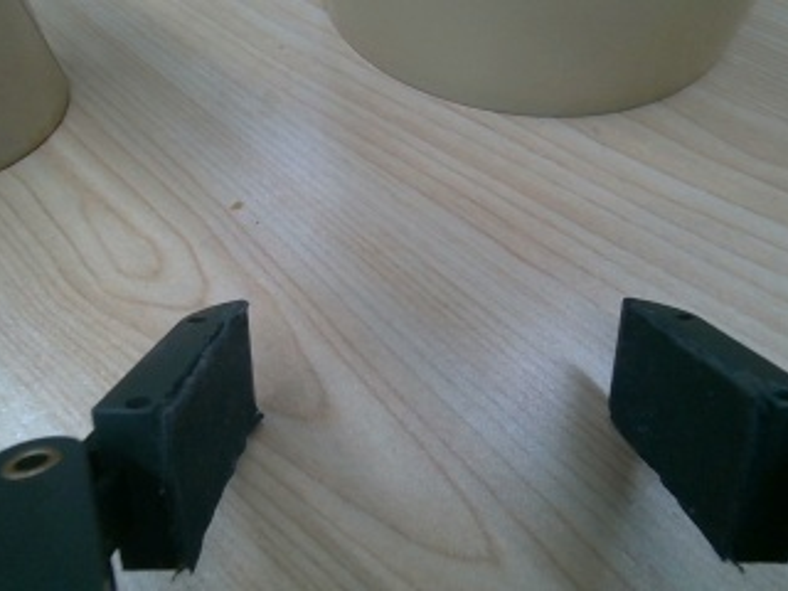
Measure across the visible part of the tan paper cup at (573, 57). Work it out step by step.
True span ≈ 9.9 cm
Endpoints: (368, 57), (717, 57)
Span in pixels = 717 − 368 = 349 px
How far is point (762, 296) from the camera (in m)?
0.12
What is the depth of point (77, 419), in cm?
10.3
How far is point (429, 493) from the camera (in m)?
0.10
